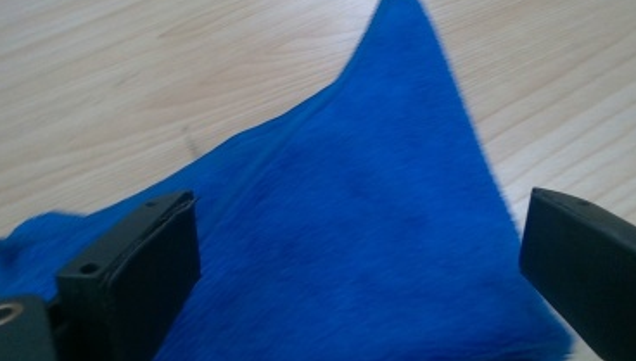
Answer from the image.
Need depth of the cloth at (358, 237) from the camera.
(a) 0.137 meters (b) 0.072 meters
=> (a) 0.137 meters
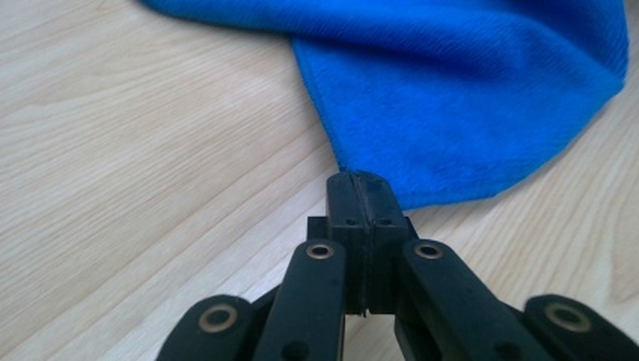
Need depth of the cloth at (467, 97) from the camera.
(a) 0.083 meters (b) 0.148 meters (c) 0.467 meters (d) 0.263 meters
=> (b) 0.148 meters
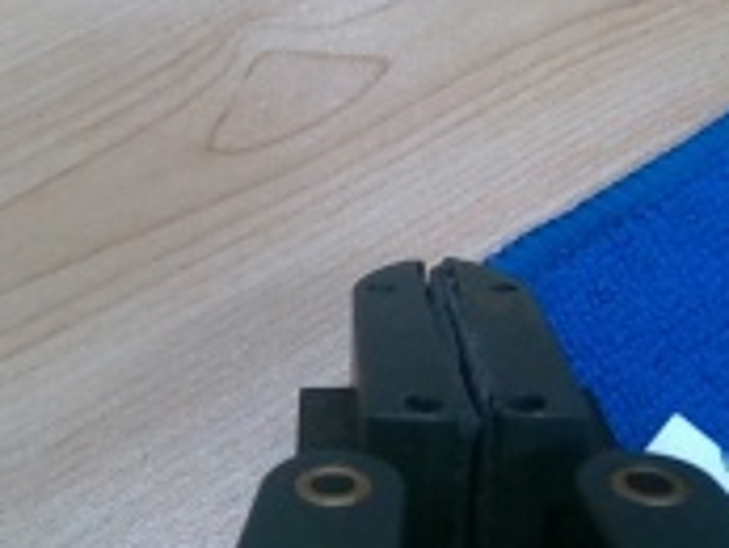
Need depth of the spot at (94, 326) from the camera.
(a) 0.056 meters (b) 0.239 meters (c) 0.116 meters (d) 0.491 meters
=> (c) 0.116 meters
